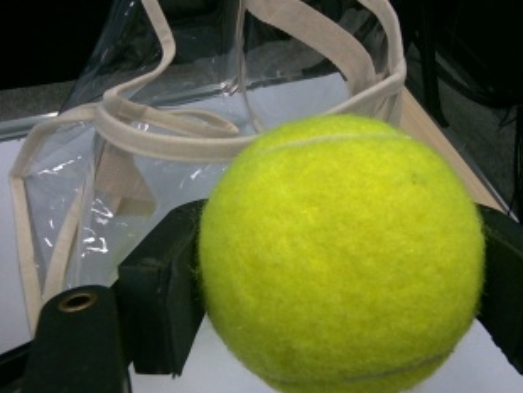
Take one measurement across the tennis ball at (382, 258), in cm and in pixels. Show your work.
Actual span ≈ 6.0 cm
Edge pixels: (199, 258), (483, 258)
Span in pixels = 483 - 199 = 284 px
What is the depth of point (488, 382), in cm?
30.3
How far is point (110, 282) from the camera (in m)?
0.30
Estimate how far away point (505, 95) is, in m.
1.43
